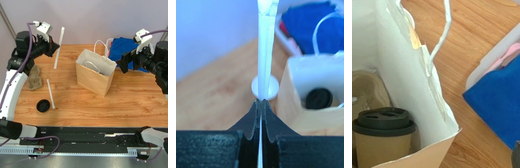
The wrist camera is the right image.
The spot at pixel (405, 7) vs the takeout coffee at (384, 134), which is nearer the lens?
the takeout coffee at (384, 134)

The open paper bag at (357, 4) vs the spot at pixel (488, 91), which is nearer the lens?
the open paper bag at (357, 4)

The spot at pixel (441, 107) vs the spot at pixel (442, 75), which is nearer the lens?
the spot at pixel (441, 107)

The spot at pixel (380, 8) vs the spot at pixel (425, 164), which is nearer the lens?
the spot at pixel (425, 164)

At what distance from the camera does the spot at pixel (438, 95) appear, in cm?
~33.8 centimetres

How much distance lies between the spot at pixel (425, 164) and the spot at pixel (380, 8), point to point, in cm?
~20.8 centimetres

